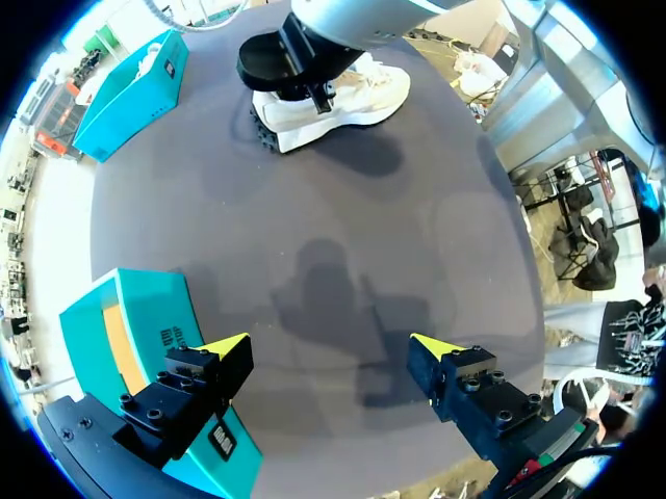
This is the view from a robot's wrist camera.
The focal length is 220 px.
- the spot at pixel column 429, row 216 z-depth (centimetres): 31.6
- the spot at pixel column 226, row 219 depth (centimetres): 30.7
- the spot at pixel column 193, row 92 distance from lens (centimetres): 34.0
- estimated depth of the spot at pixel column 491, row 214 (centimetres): 32.1
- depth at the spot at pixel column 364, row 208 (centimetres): 31.5
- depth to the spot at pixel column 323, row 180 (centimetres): 31.8
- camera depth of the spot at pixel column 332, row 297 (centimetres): 29.9
